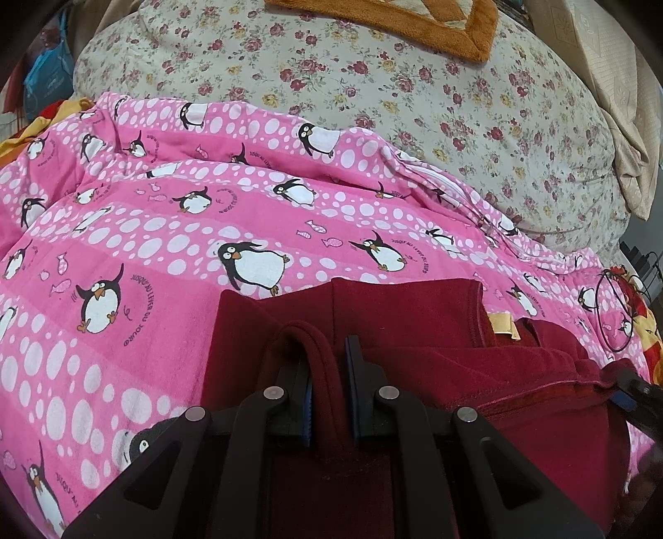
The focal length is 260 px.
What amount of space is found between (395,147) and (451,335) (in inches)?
10.46

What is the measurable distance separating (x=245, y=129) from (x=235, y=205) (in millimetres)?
138

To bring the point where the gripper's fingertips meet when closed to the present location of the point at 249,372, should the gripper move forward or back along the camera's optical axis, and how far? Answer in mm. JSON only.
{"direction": "back", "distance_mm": 25}

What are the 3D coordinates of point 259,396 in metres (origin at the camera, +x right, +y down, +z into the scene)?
(-0.023, 0.038, 0.073)

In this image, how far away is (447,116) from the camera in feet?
1.04

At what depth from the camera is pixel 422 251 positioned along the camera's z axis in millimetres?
246

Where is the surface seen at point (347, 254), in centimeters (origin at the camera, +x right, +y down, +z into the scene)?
(1.3, -2.0, 21.6)

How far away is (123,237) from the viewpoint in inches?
6.10

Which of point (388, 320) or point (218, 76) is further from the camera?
point (218, 76)

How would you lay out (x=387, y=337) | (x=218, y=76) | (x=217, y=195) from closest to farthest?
(x=387, y=337)
(x=217, y=195)
(x=218, y=76)

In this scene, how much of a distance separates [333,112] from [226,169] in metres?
0.17

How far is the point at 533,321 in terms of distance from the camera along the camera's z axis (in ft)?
0.62

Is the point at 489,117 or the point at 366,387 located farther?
the point at 489,117

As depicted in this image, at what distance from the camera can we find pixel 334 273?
18.9 centimetres

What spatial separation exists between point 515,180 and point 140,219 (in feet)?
1.72

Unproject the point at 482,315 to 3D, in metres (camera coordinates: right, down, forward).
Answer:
(0.106, 0.026, 0.156)

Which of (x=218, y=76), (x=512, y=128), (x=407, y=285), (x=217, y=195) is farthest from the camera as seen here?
(x=512, y=128)

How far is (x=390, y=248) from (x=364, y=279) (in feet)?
0.21

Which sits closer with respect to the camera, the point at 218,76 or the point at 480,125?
the point at 218,76

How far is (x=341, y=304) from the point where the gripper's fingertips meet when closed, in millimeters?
24

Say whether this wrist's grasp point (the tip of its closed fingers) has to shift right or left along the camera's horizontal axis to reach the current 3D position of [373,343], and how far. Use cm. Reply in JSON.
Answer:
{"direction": "right", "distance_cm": 2.2}

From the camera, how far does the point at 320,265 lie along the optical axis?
19.3 cm

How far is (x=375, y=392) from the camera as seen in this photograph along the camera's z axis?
0.08 m

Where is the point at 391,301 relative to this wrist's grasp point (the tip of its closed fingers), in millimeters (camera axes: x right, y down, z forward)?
(37, -20, 23)

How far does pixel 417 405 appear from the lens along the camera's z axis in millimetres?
69

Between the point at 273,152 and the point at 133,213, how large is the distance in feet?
0.60

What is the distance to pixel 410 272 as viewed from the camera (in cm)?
21.6
